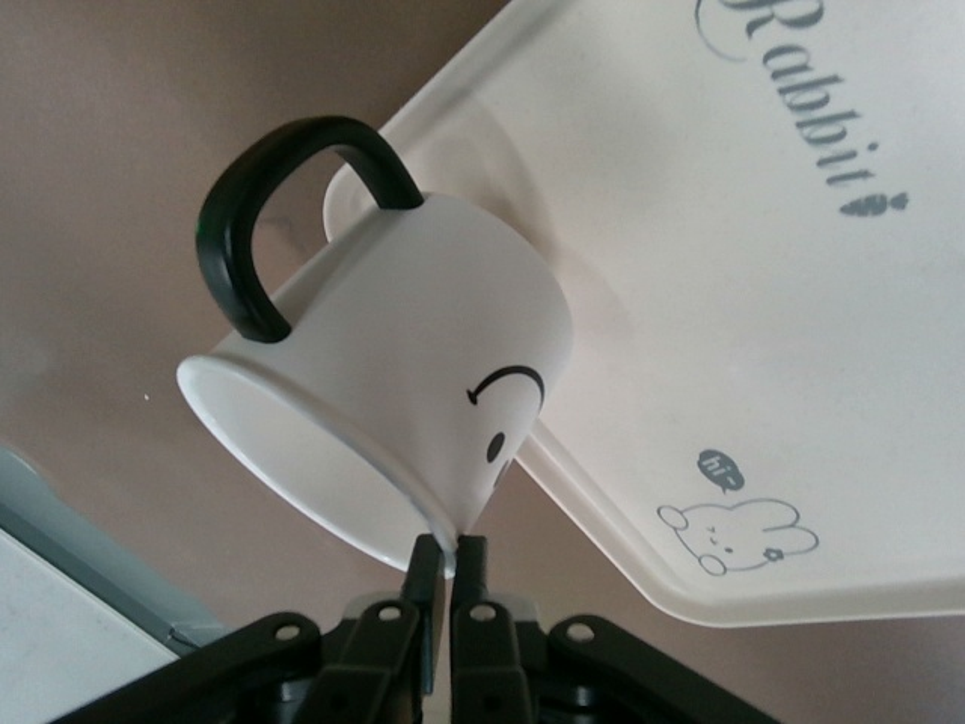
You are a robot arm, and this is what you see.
1. The white cup is the target. Which way does the tray @ (732, 177) have to move in the image to reach it, right or left?
[1] right
[2] left
2
2. With respect to the white cup, does the tray @ (732, 177) appear down or up in the frame?
[1] up
[2] down
1
3. If the gripper fingers can only open to 0.08 m, is the white cup narrow enough to fit between them?
[1] No
[2] Yes
1
